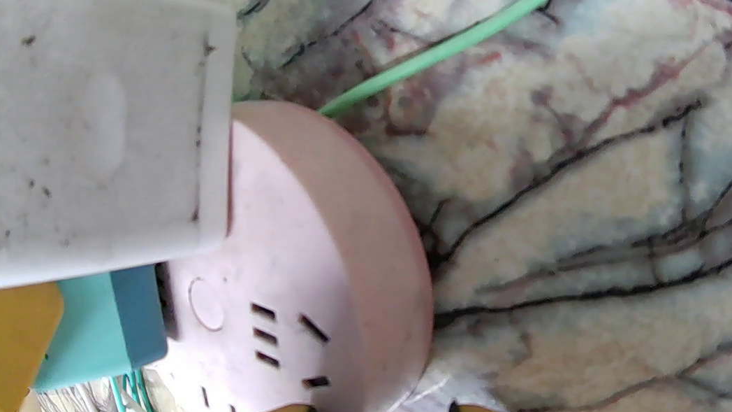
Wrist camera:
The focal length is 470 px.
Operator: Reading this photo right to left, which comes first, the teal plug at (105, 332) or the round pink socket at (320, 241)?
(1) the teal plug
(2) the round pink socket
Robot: (2)
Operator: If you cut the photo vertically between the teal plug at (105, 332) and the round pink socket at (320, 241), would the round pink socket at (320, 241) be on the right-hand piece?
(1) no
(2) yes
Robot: (2)
